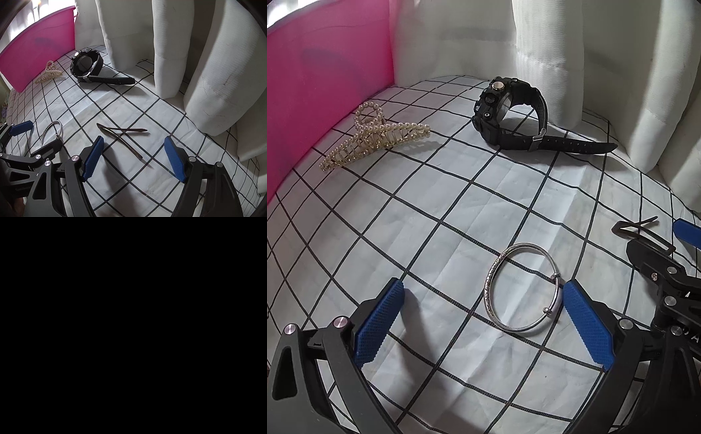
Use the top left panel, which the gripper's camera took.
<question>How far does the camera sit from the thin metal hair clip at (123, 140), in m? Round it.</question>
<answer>0.12 m</answer>
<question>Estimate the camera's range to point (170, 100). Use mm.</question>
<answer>152 mm</answer>
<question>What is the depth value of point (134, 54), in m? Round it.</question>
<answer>0.18 m</answer>
